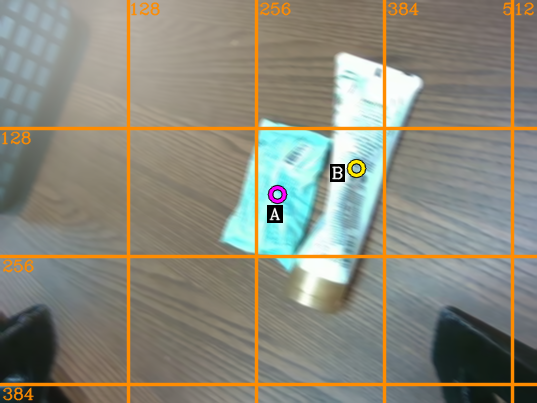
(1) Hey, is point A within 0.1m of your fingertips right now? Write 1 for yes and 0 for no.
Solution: 0
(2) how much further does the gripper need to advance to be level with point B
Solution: 0.215m
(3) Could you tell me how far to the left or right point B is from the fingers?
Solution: Right 0.089m
